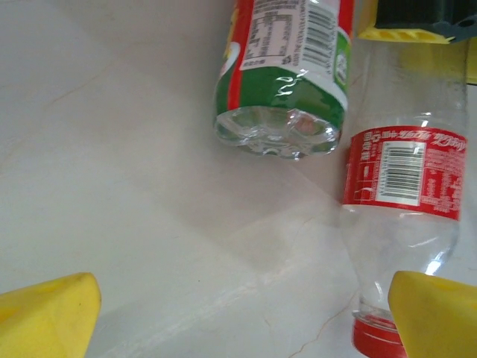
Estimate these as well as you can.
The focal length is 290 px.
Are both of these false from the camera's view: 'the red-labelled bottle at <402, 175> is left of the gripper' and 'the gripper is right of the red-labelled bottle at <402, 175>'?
Yes.
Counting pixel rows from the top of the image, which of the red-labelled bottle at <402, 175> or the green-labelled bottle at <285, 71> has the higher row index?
The red-labelled bottle.
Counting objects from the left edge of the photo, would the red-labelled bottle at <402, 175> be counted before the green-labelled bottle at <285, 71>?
No.
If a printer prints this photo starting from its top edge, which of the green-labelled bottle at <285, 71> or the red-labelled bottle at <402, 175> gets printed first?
The green-labelled bottle.
